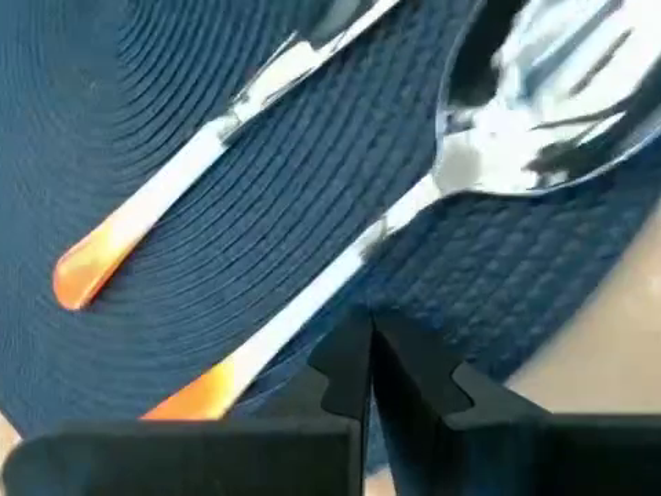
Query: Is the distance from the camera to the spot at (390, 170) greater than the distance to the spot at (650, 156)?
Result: Yes
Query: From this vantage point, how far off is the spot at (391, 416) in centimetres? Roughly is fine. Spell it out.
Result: Eight centimetres
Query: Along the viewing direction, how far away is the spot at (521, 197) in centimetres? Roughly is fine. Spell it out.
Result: Ten centimetres
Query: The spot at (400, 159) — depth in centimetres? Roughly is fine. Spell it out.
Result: Eleven centimetres
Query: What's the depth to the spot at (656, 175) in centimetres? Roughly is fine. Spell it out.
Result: Nine centimetres
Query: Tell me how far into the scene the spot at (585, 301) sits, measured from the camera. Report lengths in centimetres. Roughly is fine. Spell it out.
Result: Nine centimetres
